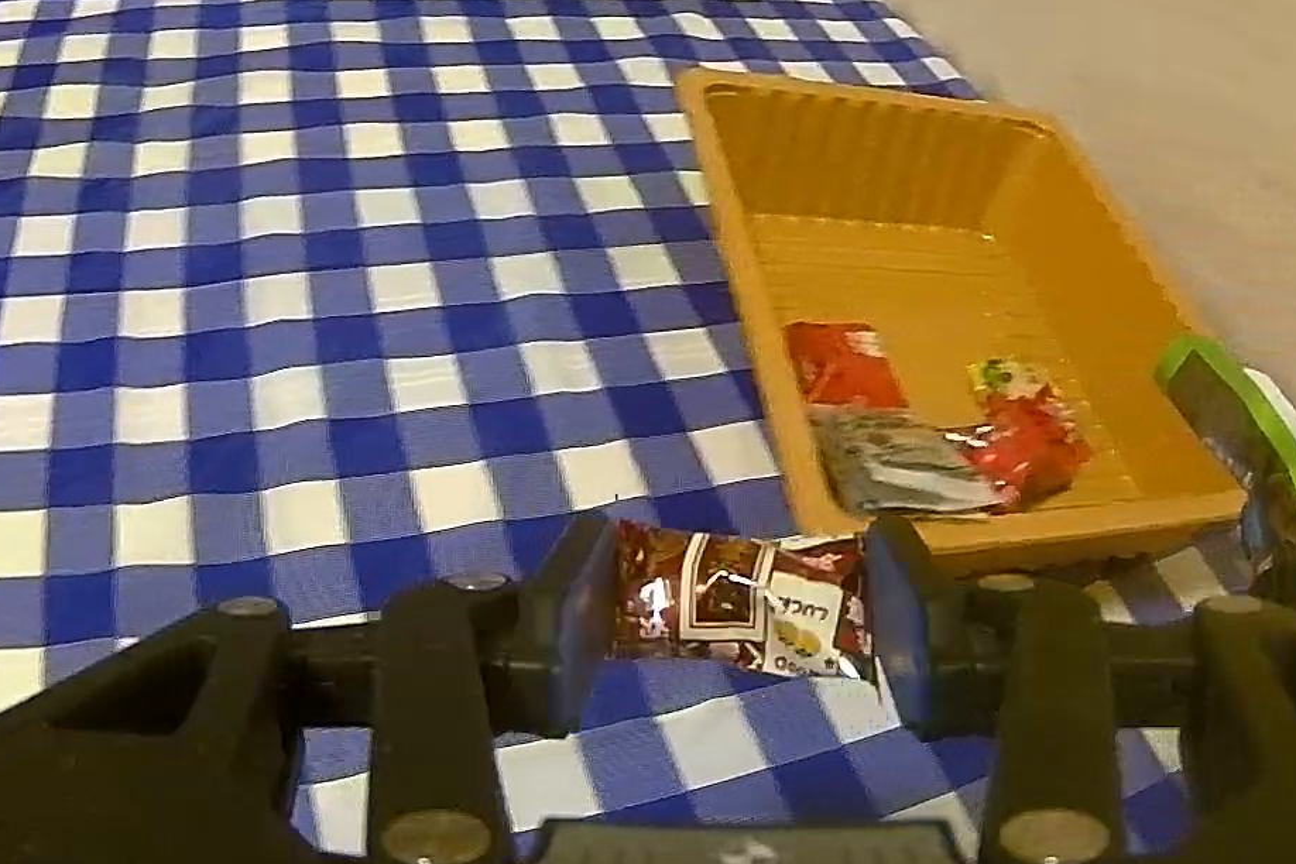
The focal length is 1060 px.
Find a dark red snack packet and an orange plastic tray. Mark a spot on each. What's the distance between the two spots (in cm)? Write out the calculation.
Dark red snack packet: pixel (777, 607), depth ≈ 14.1 cm
Orange plastic tray: pixel (966, 232), depth ≈ 55.7 cm
Gap across the image ≈ 13.5 cm
Depth gap = 55.7 − 14.1 = 41.6 cm
Straight-line distance = √(gap across the image² + depth gap²) = √(13.5² + 41.6²) = 43.7 cm
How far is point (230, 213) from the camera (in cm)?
43.6
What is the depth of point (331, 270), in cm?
42.5
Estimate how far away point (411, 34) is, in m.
0.585
